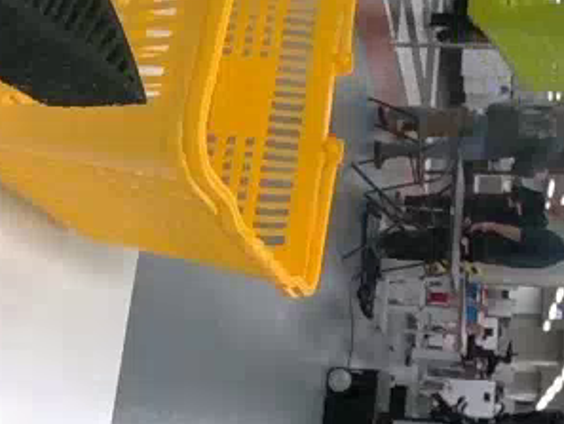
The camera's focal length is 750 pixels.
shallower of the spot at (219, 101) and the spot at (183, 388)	spot at (219, 101)
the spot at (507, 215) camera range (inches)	225.6
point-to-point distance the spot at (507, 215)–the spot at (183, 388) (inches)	150.5
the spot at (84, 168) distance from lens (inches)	17.2
